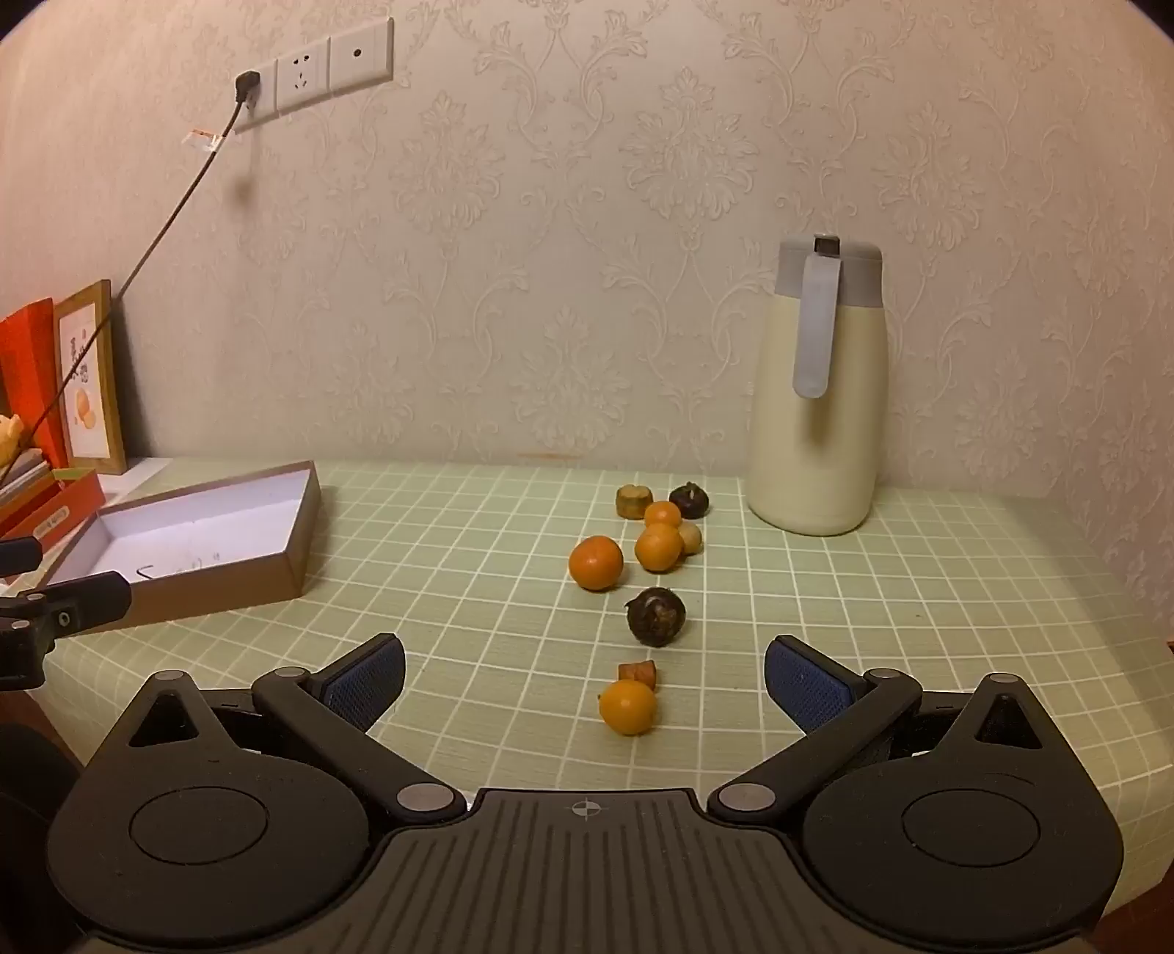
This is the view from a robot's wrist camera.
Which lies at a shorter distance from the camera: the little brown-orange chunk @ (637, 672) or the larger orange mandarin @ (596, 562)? The little brown-orange chunk sits closer.
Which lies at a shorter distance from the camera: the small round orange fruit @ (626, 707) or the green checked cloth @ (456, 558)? The small round orange fruit sits closer.
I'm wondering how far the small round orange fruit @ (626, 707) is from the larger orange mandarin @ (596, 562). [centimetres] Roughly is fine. Looks like 14 centimetres.
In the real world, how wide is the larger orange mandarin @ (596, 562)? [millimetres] I'd estimate 41 millimetres.
